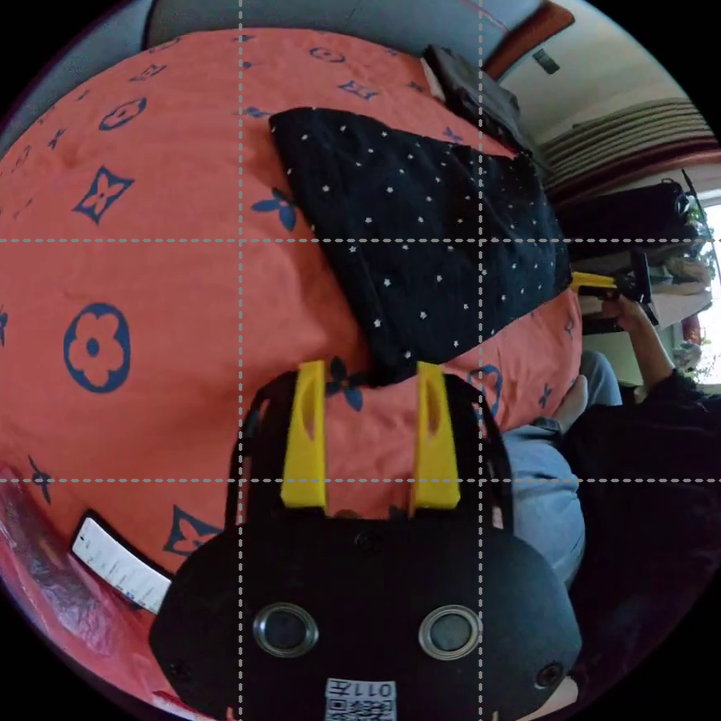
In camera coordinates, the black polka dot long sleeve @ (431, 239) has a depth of 0.19 meters.
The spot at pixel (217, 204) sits 0.14 meters from the camera.
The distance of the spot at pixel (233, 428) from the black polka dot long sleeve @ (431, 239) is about 0.22 meters.
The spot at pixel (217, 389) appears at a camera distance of 0.14 meters.
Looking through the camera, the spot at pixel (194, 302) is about 0.13 meters away.
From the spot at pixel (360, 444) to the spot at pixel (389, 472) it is 0.04 meters.
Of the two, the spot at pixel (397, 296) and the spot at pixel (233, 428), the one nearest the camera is the spot at pixel (233, 428).
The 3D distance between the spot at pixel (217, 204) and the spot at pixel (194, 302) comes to 0.09 meters.
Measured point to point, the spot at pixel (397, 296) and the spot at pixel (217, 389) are 0.15 meters apart.
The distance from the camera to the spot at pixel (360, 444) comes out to 0.18 meters.
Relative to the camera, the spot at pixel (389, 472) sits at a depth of 0.19 meters.
